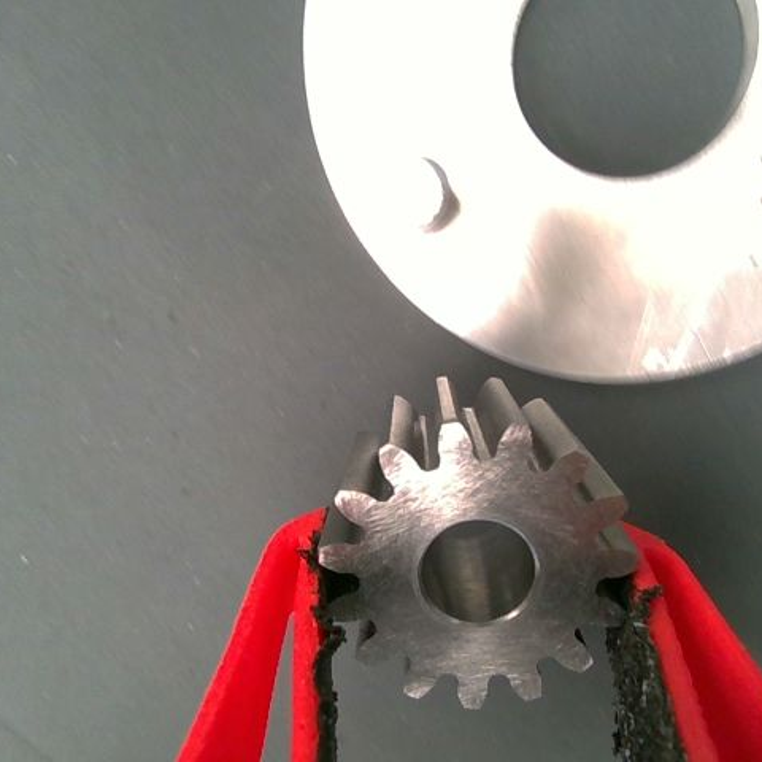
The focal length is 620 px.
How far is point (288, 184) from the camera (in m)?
0.15
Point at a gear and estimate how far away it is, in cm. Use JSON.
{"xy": [421, 515], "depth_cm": 7.7}
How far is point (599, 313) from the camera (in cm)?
13.8
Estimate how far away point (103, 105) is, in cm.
14.6
